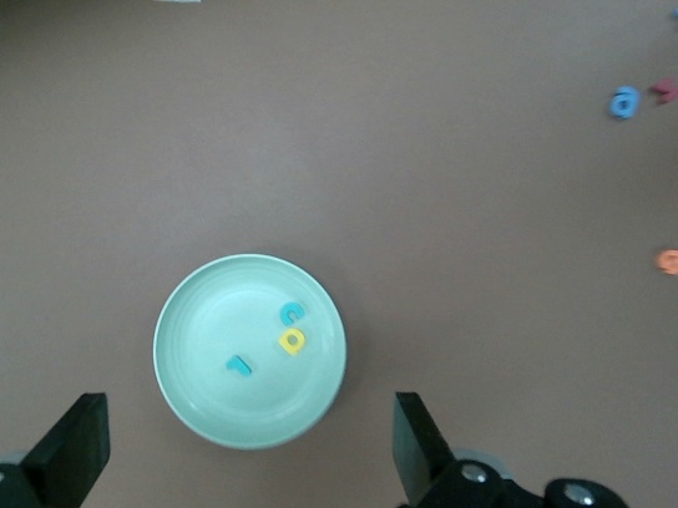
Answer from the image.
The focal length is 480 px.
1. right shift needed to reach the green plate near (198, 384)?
nope
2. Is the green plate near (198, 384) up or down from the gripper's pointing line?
down
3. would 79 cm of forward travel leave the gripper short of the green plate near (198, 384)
nope
